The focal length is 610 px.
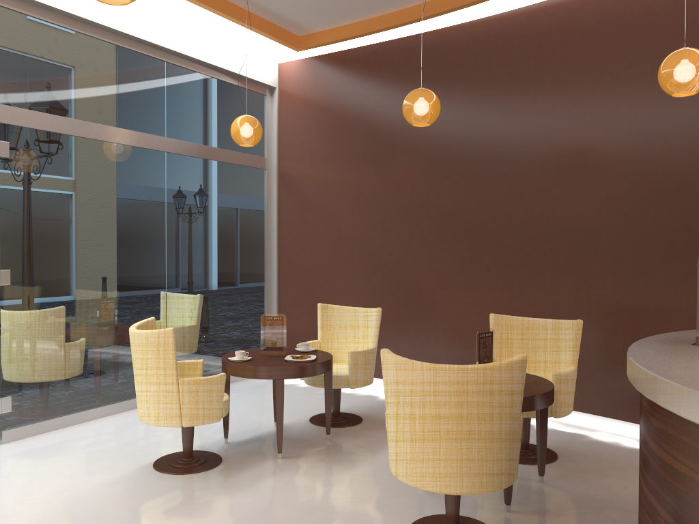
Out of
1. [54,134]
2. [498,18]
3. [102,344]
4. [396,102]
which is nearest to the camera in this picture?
[54,134]

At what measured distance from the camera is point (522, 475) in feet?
13.4

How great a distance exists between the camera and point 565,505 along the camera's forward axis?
3.62 metres

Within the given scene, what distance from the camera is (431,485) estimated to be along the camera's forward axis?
294 cm

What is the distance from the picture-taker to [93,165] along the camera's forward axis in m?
5.37

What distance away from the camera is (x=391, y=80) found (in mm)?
6556

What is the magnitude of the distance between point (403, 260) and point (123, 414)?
315 cm

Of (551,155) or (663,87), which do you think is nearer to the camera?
(663,87)

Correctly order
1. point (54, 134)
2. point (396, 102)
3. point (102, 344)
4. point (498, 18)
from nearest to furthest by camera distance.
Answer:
point (54, 134) → point (102, 344) → point (498, 18) → point (396, 102)

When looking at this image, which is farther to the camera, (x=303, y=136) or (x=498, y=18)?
(x=303, y=136)

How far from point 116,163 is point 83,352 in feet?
5.68

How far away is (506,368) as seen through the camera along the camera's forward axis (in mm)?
2868

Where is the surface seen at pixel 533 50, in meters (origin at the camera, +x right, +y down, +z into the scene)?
(1.70, -1.95, 5.59)

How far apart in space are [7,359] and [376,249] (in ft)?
12.0

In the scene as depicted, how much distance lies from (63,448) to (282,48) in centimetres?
485

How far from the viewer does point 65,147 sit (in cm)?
514

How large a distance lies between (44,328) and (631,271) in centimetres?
487

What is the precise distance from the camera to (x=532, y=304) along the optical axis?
5.63 m

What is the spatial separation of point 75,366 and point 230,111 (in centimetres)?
322

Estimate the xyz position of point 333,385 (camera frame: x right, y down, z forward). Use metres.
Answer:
(-0.14, 1.05, 5.12)

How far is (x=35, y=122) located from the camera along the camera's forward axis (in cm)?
491

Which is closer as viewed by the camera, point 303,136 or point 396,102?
point 396,102

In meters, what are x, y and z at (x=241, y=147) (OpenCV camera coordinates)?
(-1.24, -1.32, 7.00)
